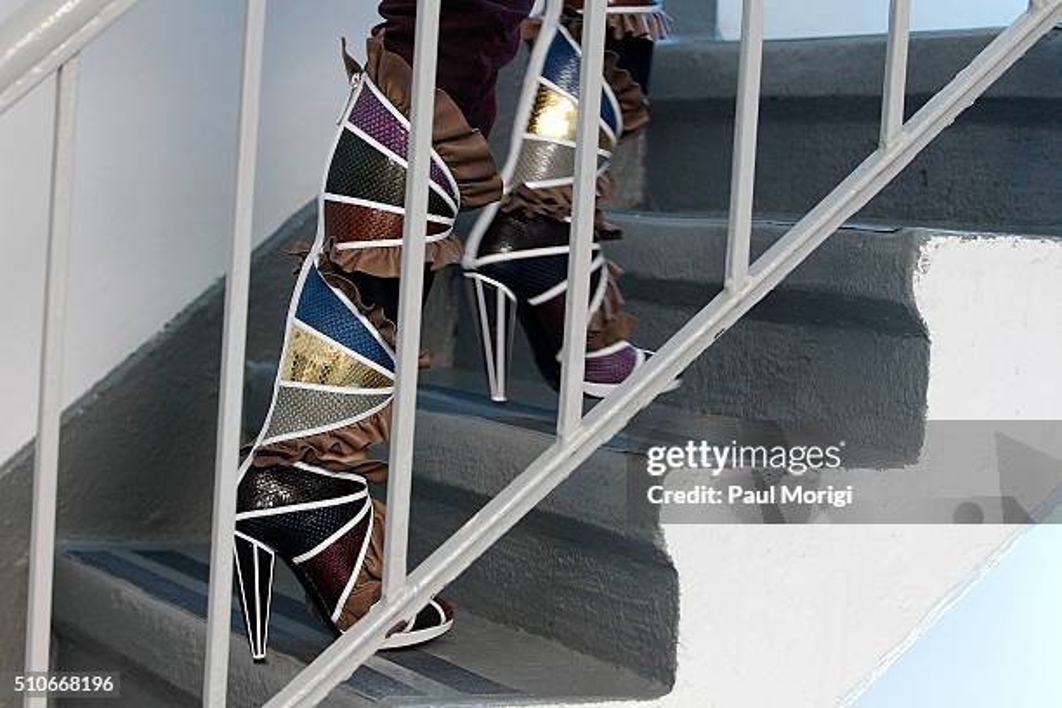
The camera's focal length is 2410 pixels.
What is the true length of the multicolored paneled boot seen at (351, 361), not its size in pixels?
45 centimetres end to end.
